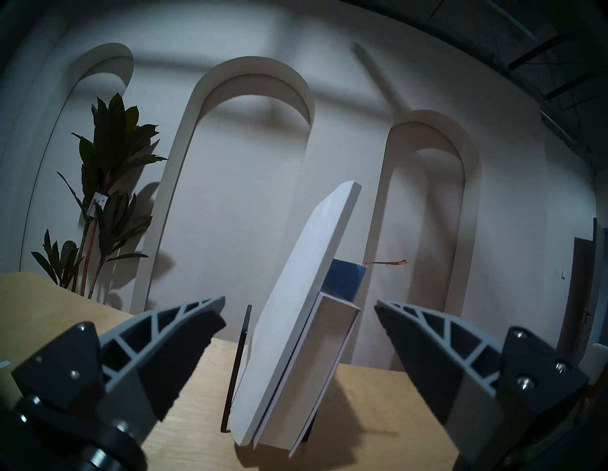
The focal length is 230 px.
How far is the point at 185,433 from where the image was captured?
23.1 centimetres

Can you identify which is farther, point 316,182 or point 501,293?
point 501,293

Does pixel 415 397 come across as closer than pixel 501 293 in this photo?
Yes

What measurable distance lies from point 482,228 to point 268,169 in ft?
5.129

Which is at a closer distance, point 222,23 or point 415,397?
point 415,397

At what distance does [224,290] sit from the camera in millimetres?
1483

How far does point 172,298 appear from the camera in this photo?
144.6 cm

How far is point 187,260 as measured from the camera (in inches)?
57.88

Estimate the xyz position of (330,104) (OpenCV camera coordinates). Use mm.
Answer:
(194, -849, 1436)

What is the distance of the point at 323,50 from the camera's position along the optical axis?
4.780 feet

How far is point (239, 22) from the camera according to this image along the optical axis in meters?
1.402

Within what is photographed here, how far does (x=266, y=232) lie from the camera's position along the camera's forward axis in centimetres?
153.1

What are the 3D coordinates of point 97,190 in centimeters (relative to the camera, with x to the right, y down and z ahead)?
(-108.4, -24.3, 108.0)

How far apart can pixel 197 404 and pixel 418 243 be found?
1698 millimetres

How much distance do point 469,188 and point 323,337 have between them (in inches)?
77.98

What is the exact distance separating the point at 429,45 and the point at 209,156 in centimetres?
195.3

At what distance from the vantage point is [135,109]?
957 mm

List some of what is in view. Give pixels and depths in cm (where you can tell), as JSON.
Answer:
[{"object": "grey book", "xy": [319, 378], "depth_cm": 20.1}, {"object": "white book", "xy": [295, 295]}, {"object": "blue book", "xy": [344, 279]}]
